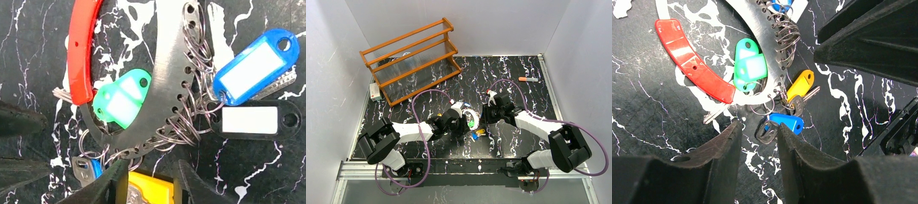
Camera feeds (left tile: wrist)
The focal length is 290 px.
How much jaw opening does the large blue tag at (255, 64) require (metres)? Approximately 0.022 metres.
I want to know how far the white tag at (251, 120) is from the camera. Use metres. Approximately 0.159 metres.
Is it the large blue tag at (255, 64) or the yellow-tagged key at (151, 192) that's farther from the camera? The yellow-tagged key.
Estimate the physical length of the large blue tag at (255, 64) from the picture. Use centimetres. Approximately 4.9 centimetres.
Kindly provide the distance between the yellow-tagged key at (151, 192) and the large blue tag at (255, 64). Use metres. Approximately 0.107 metres.
